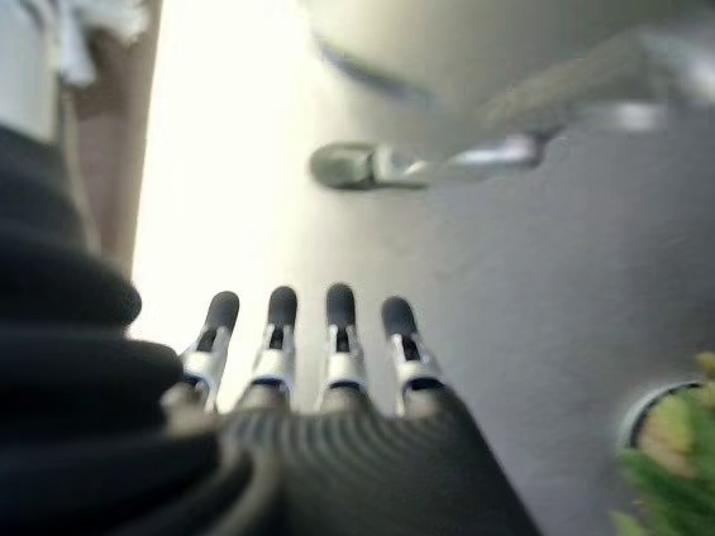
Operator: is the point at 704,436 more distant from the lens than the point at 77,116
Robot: Yes.
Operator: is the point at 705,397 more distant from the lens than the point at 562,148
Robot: No.
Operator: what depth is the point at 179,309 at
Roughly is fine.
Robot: 54 centimeters.
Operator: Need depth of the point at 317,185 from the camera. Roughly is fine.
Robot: 54 centimeters.
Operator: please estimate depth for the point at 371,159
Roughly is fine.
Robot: 52 centimeters.
